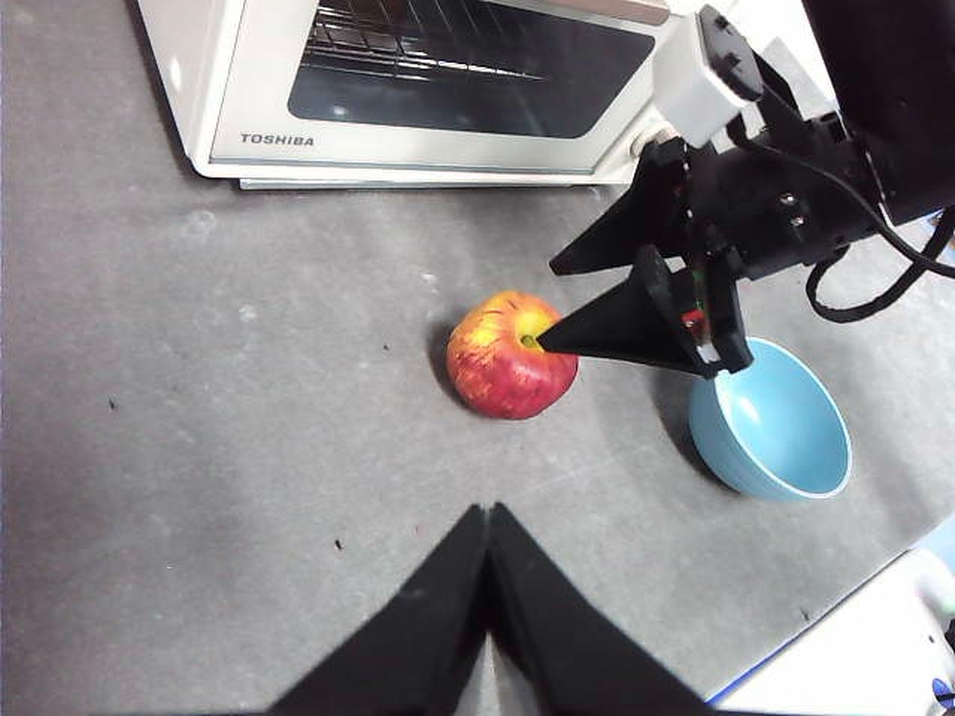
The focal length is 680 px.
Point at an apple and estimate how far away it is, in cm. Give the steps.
Location: (514, 355)
Endpoints: (482, 303), (537, 413)
Size in the image = sqrt((537 - 482)^2 + (413 - 303)^2) = 123 px
Physical size ≈ 7.2 cm
Depth = focal length * physical size / size in the image = 680 * 7.2 / 123 = 39.8 cm
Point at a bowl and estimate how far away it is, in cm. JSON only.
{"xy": [770, 422], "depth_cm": 52.3}
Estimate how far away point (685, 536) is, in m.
0.446
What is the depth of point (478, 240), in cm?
49.5
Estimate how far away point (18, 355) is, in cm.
31.0
